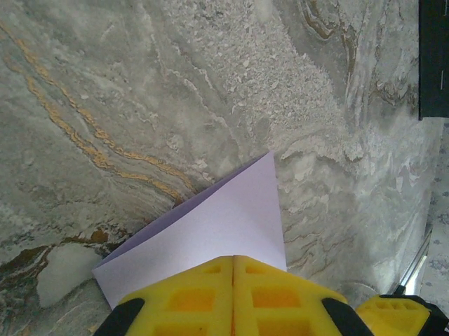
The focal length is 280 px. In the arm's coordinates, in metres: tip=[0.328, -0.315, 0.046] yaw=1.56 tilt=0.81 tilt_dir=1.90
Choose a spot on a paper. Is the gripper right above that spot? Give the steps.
Paper: pixel (231, 218)
Going straight down, the gripper lands at: (183, 244)
Offset right in the image ≈ 0.028 m
Offset up in the image ≈ 0.003 m
Image right, in the arm's axes = (cos(yaw), sin(yaw)) = (cos(1.56), sin(1.56)) = (0.011, 1.000)
Image up, in the arm's axes = (-sin(yaw), cos(yaw)) = (-1.000, 0.011)
Move = offset right × image right + offset up × image up = 0.028 × (0.011, 1.000) + 0.003 × (-1.000, 0.011) = (-0.003, 0.028) m
Goal = tip + move = (0.328, -0.315) + (-0.003, 0.028) = (0.325, -0.287) m
Length of the move = √((-0.003)² + 0.028²) = 0.028 m
Lined up (within 0.02 m)? 0.028 ≥ 0.02, so no
